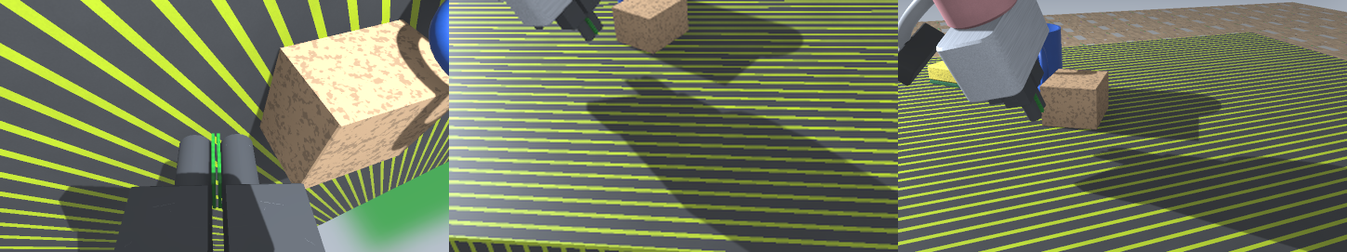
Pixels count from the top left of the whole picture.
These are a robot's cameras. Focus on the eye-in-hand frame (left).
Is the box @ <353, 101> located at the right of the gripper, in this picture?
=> yes
